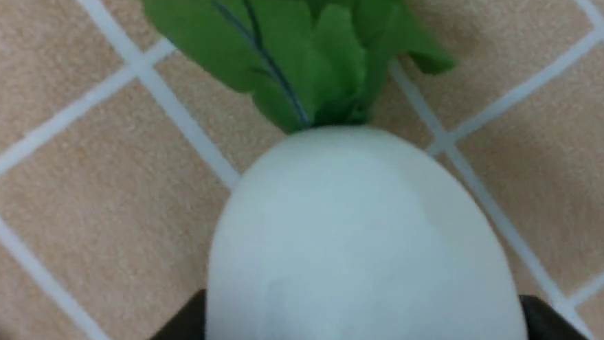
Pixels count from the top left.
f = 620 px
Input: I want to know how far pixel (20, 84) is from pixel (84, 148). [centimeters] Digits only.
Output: 1.6
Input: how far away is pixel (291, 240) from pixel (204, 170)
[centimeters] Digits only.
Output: 4.6
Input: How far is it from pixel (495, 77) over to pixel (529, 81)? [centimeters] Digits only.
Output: 0.8
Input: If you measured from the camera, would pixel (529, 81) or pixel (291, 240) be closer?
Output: pixel (291, 240)
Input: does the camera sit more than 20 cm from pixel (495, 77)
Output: no
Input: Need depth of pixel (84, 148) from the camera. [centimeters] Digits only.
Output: 12.6
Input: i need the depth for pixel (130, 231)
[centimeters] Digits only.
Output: 12.9
